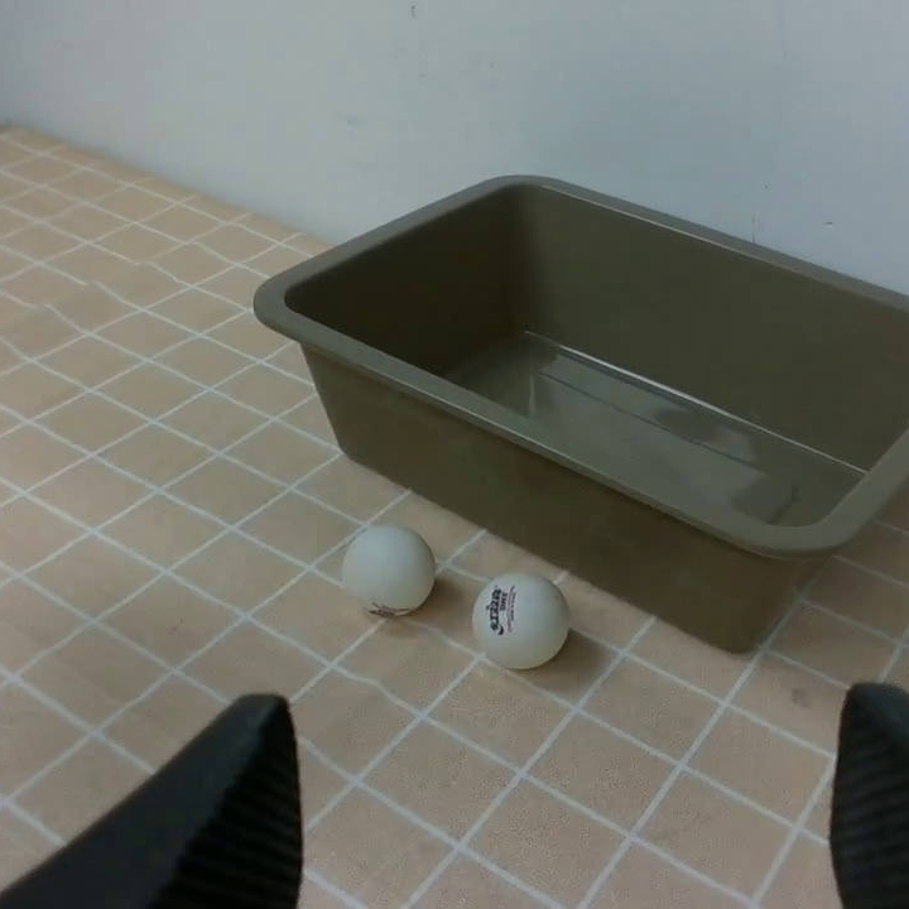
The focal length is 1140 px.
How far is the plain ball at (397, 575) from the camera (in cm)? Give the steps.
Physical size: about 3.9 cm
Edge pixels: (355, 538), (424, 599)
Size in the image = sqrt((424 - 355)^2 + (599 - 538)^2) = 92 px
Distance = focal length * physical size / size in the image = 1140 * 3.9 / 92 = 48.3 cm
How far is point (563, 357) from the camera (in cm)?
68.9
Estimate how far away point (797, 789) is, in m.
0.437
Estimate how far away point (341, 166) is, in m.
0.770
